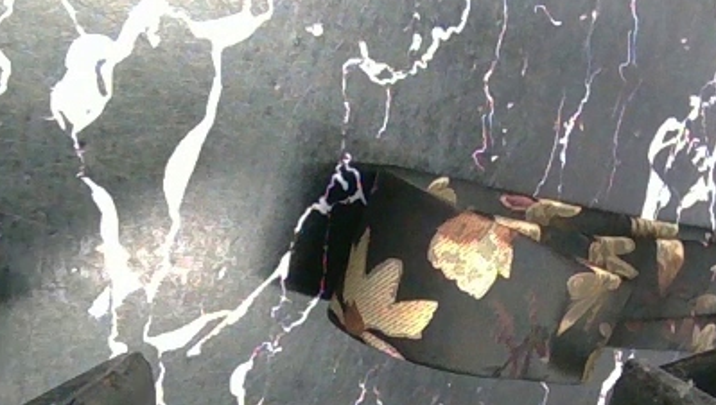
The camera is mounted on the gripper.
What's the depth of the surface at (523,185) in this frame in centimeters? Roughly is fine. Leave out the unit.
25

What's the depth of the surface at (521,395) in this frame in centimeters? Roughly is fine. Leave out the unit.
28

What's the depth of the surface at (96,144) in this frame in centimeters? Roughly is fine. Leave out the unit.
17

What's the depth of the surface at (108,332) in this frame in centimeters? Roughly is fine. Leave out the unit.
18

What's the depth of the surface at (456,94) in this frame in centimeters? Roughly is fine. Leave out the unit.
23

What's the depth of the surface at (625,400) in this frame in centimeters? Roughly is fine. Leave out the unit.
14

